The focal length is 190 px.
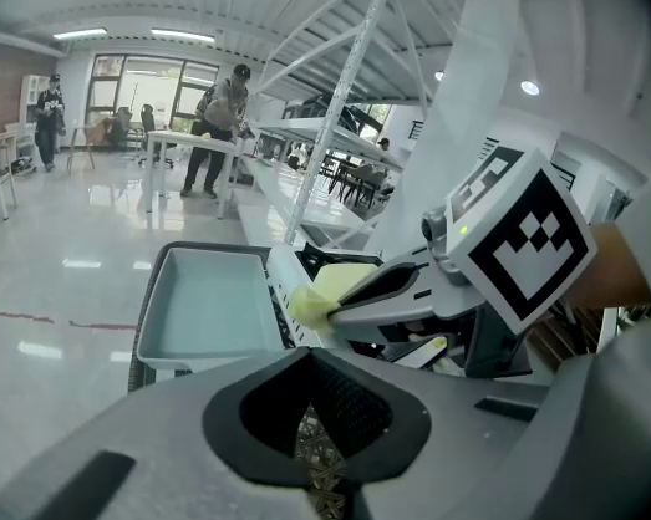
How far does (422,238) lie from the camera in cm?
81.3

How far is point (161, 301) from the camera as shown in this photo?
0.622ft

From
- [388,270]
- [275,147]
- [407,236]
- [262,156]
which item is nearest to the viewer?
[388,270]

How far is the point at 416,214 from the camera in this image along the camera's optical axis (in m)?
0.805

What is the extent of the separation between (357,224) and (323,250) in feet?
2.634

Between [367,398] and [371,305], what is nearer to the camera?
[367,398]

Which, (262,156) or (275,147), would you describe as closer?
(262,156)

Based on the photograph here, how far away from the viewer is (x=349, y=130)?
1.066m

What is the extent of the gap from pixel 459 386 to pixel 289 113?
1656 millimetres

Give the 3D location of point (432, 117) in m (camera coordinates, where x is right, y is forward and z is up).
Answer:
(0.506, 0.680, 0.642)

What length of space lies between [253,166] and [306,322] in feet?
5.629

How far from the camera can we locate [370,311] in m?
0.139

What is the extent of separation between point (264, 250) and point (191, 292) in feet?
0.693

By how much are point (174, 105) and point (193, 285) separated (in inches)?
201.63

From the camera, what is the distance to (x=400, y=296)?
130 millimetres

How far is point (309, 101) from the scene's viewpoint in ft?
3.217

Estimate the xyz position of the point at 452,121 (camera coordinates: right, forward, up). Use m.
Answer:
(0.561, 0.620, 0.585)

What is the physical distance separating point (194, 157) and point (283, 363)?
2702 millimetres

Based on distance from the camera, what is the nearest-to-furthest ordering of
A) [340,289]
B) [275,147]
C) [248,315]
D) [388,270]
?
[388,270]
[340,289]
[248,315]
[275,147]

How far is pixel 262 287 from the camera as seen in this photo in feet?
0.937

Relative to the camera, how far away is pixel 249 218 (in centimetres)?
167.9

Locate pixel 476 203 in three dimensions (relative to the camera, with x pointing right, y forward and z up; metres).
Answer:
(0.075, 0.078, 0.027)

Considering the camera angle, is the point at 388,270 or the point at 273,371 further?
the point at 388,270
